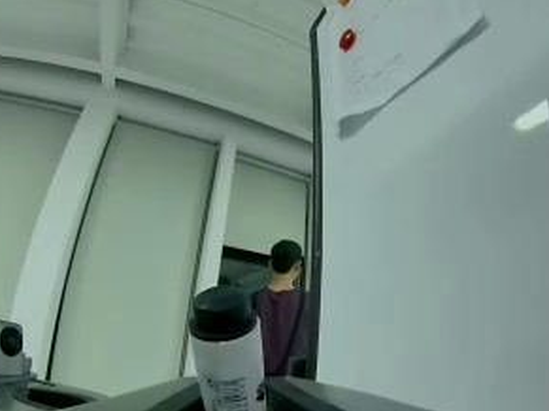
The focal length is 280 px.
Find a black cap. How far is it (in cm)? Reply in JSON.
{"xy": [225, 315], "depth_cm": 7.0}
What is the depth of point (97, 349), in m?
1.405
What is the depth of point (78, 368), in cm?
135.0
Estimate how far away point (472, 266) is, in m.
0.138
